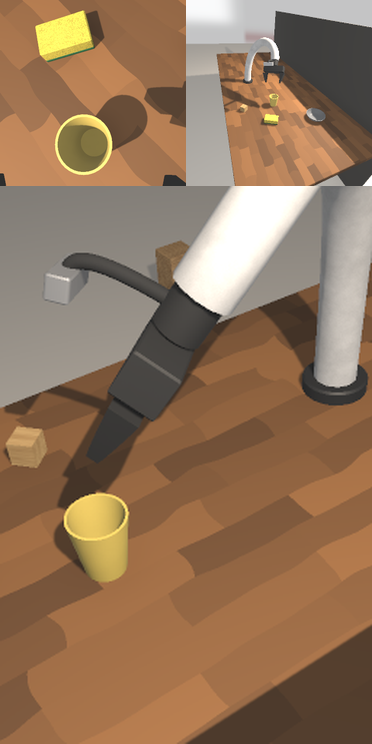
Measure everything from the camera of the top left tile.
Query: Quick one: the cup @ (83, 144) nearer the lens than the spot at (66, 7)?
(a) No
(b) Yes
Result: (b) Yes
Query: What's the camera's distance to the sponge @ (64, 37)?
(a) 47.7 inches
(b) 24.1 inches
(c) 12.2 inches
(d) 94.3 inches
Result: (c) 12.2 inches
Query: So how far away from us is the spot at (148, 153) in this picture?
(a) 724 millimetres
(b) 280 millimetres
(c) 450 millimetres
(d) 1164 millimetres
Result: (b) 280 millimetres
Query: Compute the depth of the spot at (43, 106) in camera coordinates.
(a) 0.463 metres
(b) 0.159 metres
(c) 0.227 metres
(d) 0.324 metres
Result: (d) 0.324 metres
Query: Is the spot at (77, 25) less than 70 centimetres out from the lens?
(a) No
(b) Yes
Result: (b) Yes
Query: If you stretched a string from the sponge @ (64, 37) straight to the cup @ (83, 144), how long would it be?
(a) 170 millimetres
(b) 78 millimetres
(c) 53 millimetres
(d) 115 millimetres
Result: (a) 170 millimetres
